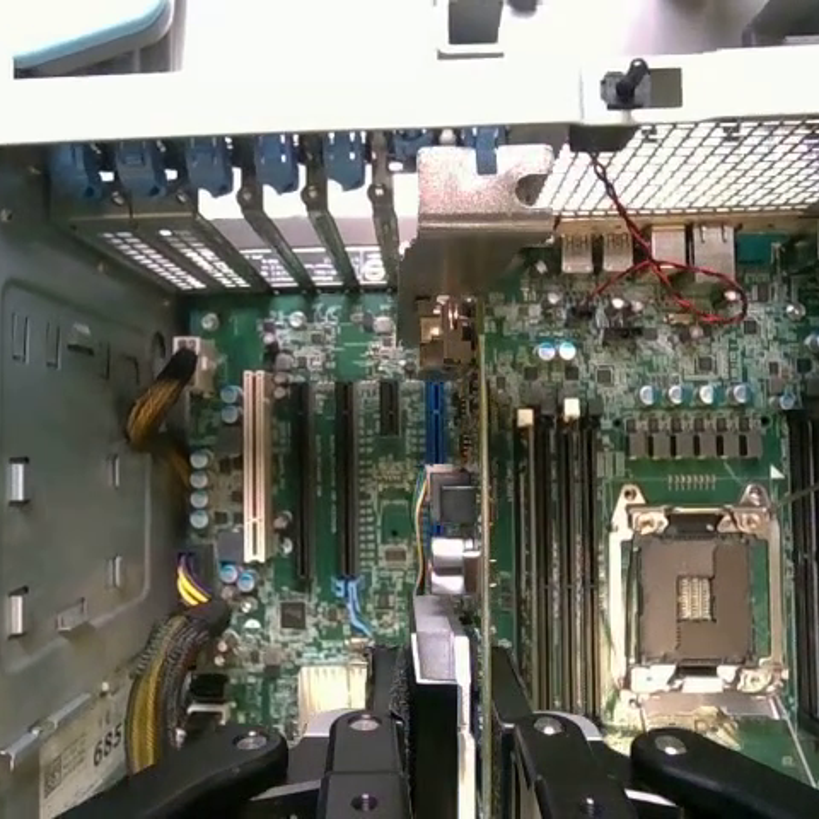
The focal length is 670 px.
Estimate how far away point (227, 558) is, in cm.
30.8
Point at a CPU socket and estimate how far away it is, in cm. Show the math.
Pixel: (688, 589)
Endpoints: (696, 505), (696, 698)
Size in pixels = 698 - 505 = 193 px
Physical size ≈ 8.5 cm
Distance = focal length * physical size / size in pixels = 670 * 8.5 / 193 = 29.5 cm
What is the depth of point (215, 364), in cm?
31.7
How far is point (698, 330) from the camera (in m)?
0.297
